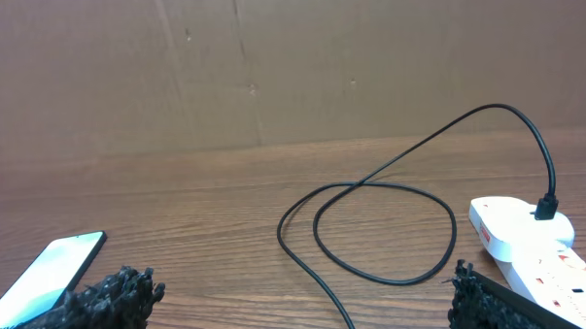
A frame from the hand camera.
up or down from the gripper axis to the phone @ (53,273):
down
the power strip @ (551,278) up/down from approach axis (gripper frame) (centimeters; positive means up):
-12.2
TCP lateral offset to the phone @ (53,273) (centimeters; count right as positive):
-30.2
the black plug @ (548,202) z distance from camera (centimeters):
27.5
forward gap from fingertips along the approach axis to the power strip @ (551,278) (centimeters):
13.3
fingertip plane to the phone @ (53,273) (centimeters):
21.4
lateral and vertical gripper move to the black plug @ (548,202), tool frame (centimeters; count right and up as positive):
21.3, -6.9
